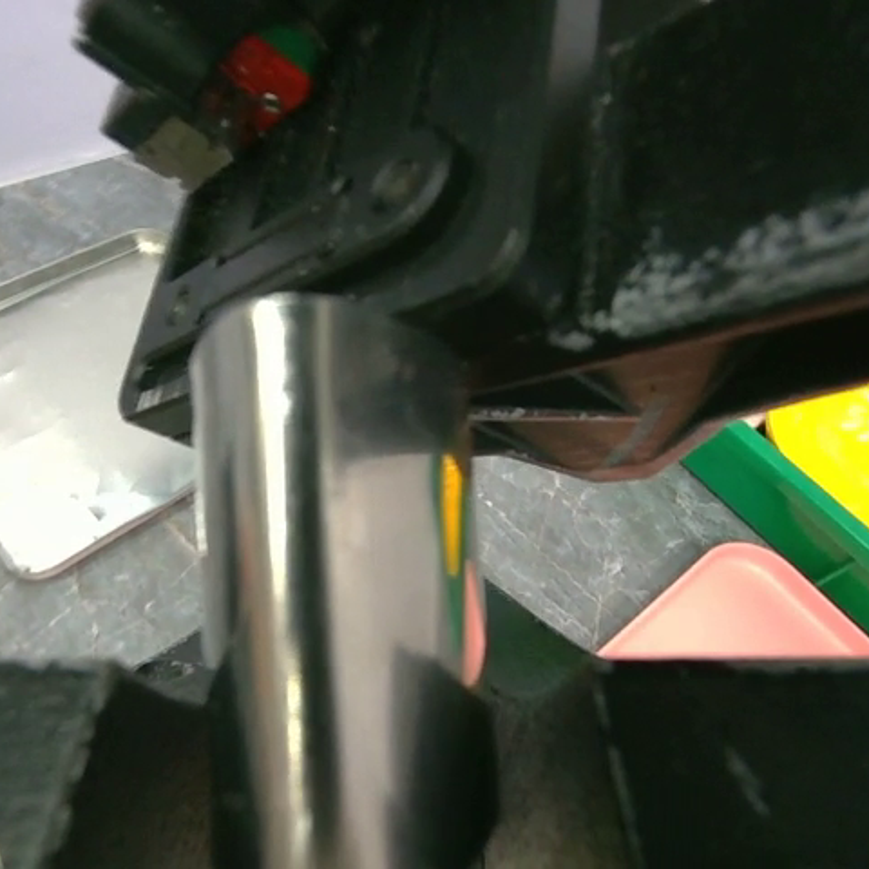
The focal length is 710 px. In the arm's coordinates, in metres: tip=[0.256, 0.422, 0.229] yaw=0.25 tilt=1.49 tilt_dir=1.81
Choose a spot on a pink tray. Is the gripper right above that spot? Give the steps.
Pink tray: pixel (741, 605)
Spot straight below the gripper: (321, 750)
Offset right in the picture ≈ 0.221 m
Offset up in the picture ≈ 0.074 m
Picture right, in the arm's axes = (cos(yaw), sin(yaw)) = (cos(0.25), sin(0.25)) = (0.969, 0.247)
Picture up, in the arm's axes = (-sin(yaw), cos(yaw)) = (-0.247, 0.969)
Move = offset right * picture right + offset up * picture up = 0.221 * (0.969, 0.247) + 0.074 * (-0.247, 0.969) = (0.196, 0.126) m
New position = tip + move = (0.256, 0.422) + (0.196, 0.126) = (0.452, 0.548) m
Length of the move = sqrt(0.196^2 + 0.126^2) = 0.233 m
Lined up (within 0.02 m)? 0.233 >= 0.02, so no
